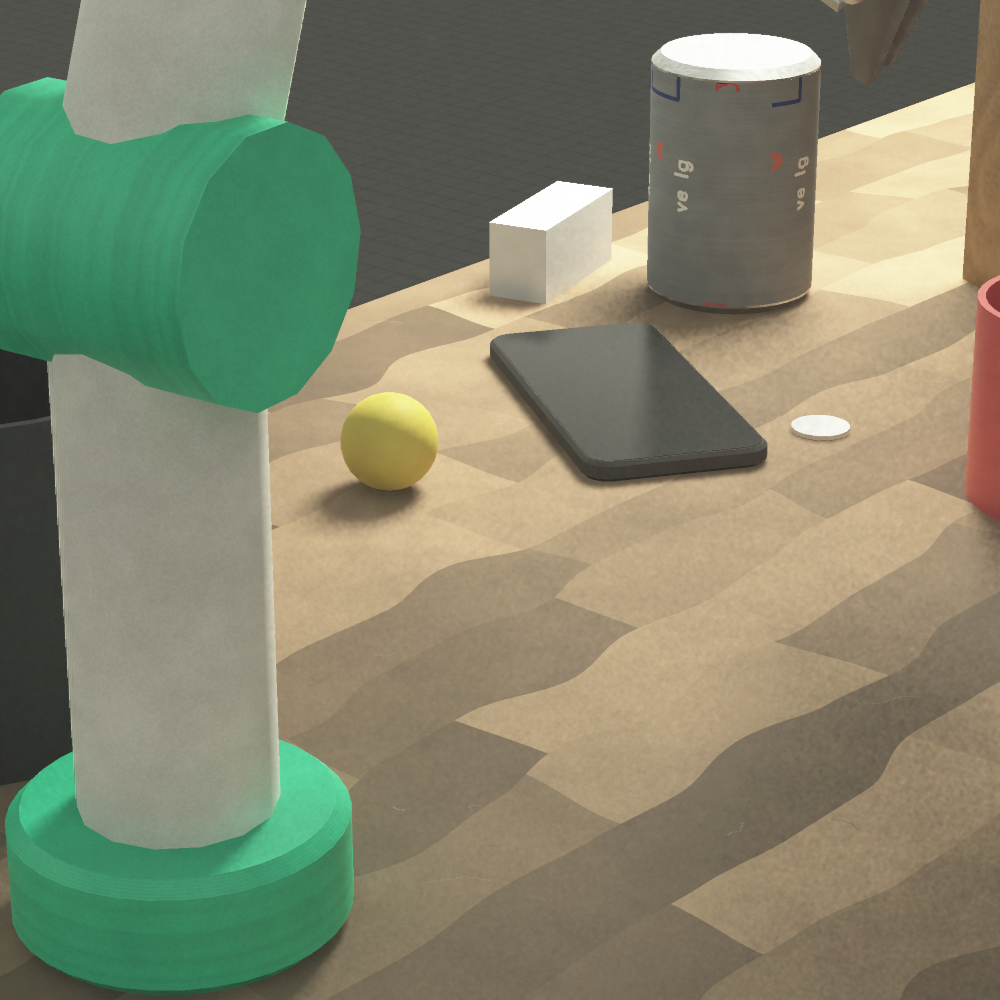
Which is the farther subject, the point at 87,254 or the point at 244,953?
the point at 244,953

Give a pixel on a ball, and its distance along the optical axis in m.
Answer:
[389, 441], 1.046 m

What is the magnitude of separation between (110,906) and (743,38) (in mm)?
647

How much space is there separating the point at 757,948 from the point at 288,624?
0.249m

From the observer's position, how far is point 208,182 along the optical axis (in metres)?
0.665

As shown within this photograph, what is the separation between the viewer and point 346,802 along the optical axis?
30.62 inches

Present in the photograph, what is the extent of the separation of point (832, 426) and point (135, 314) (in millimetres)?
498

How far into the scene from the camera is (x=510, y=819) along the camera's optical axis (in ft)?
2.740

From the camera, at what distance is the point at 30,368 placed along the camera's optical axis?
39.41 inches

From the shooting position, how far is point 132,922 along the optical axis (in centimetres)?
73.6

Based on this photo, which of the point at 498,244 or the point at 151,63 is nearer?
the point at 151,63

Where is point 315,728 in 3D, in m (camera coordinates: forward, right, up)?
(0.889, -0.058, -0.071)

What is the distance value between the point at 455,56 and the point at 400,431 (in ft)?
15.002

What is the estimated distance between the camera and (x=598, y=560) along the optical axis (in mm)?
1008

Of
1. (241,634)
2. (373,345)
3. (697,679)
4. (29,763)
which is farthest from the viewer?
(373,345)

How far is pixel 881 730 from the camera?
0.887 metres

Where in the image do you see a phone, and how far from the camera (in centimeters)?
(626, 402), 113.1 centimeters

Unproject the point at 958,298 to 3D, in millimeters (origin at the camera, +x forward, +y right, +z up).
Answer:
(1275, 205, 90)

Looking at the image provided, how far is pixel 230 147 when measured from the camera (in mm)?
672
